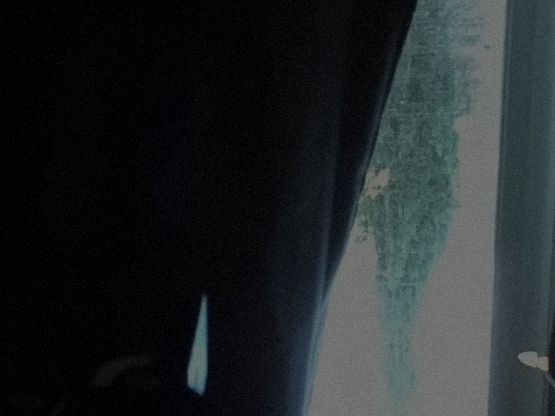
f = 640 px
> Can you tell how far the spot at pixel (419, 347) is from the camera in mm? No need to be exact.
474 mm.
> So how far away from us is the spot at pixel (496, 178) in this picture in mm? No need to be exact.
456 mm.
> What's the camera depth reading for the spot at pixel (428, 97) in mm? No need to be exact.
446 mm.
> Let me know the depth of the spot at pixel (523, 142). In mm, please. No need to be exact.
447 mm.
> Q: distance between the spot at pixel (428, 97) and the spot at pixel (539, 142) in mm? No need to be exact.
79 mm.
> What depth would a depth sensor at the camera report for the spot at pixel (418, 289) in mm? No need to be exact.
467 mm.
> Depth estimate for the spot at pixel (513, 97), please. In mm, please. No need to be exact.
445 mm.
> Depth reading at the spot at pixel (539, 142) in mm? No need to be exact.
441 mm.
